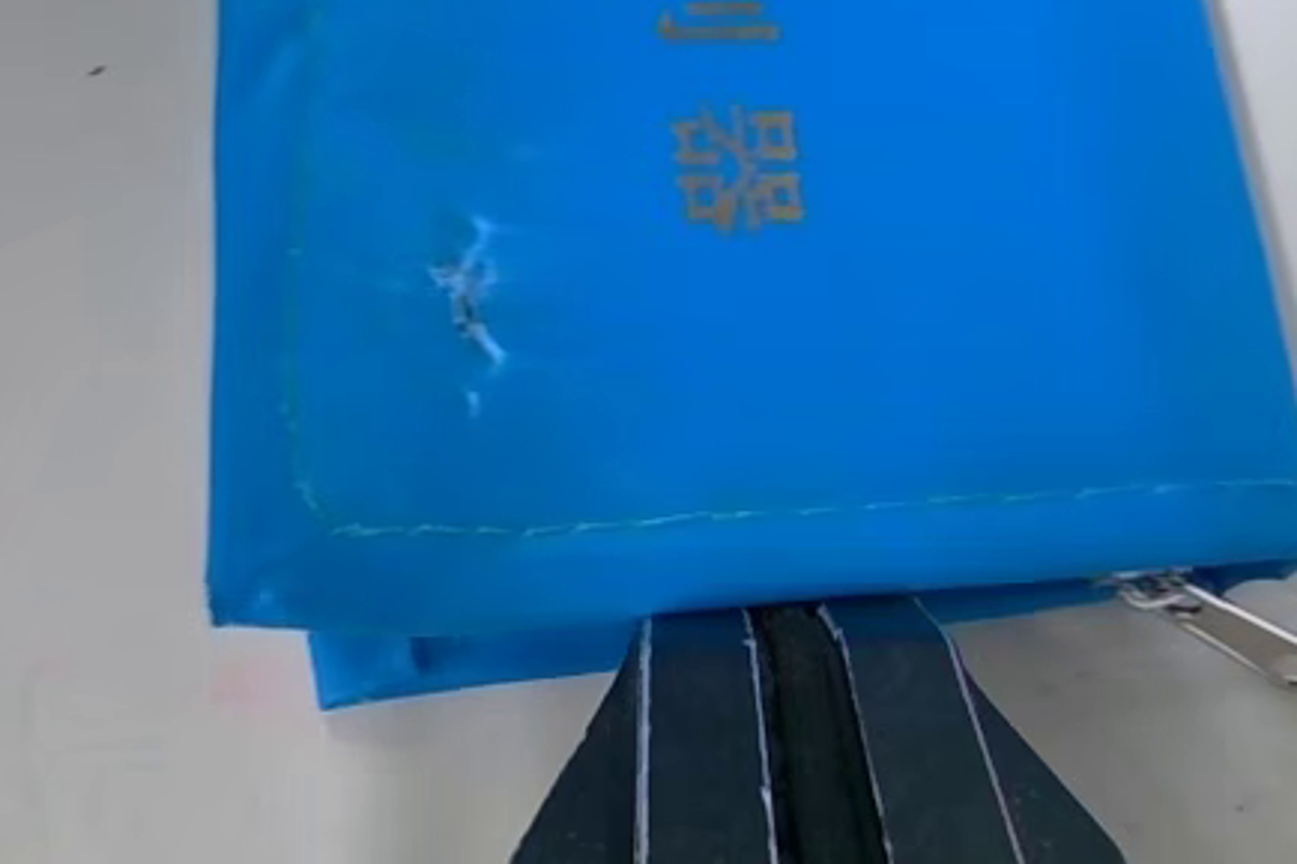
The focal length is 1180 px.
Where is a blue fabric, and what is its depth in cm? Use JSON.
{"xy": [862, 294], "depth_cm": 9.3}
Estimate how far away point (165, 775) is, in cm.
10.3
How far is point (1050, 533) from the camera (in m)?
0.087
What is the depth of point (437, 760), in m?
0.104
